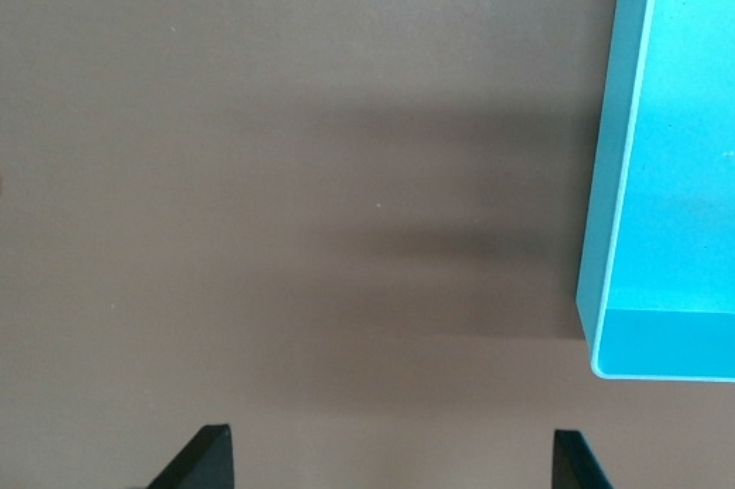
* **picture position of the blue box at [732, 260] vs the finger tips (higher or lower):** higher
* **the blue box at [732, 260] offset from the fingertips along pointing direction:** 33.3 centimetres
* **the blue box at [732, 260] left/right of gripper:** right
